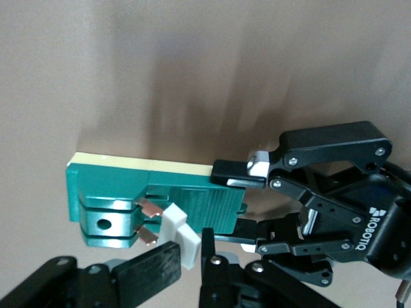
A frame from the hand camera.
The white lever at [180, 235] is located 29mm from the end effector's fingertips.
